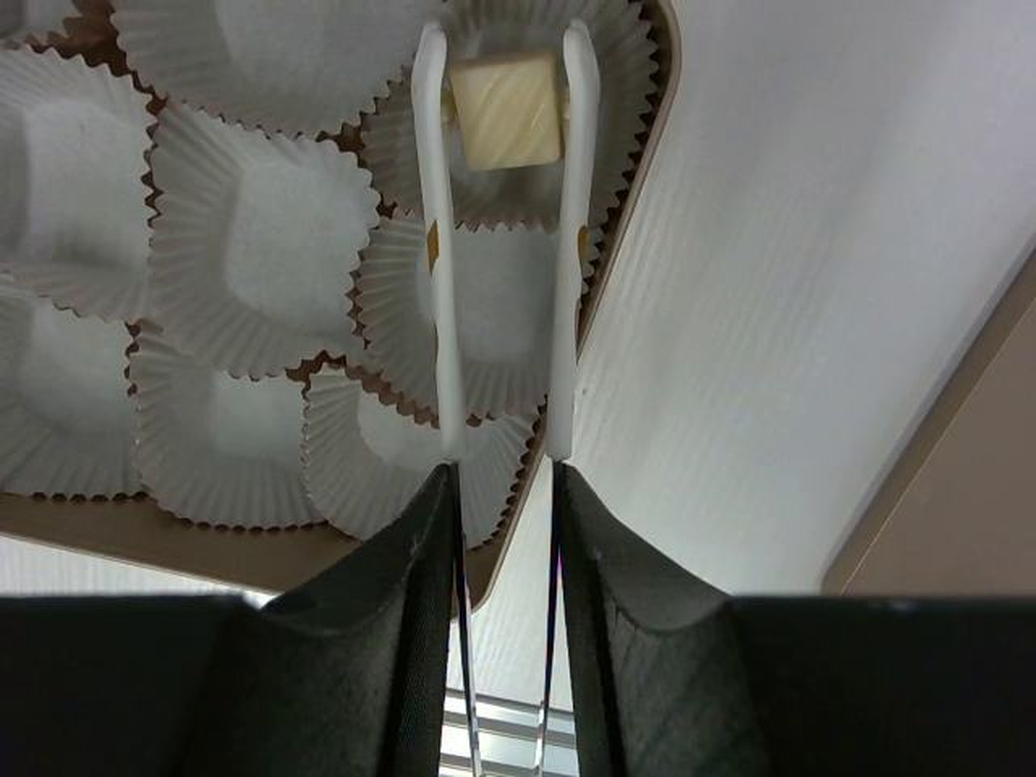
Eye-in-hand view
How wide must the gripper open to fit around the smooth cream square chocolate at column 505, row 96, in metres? For the smooth cream square chocolate at column 505, row 96, the width is 0.023 m.
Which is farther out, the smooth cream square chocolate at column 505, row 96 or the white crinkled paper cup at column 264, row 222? Of the smooth cream square chocolate at column 505, row 96 and the white crinkled paper cup at column 264, row 222, the one with the larger depth is the white crinkled paper cup.
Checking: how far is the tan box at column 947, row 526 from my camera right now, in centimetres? The camera is separated from the tan box at column 947, row 526 by 24.9 cm.
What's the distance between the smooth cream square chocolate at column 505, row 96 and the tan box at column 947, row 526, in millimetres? Measured point to point, the smooth cream square chocolate at column 505, row 96 and the tan box at column 947, row 526 are 238 mm apart.
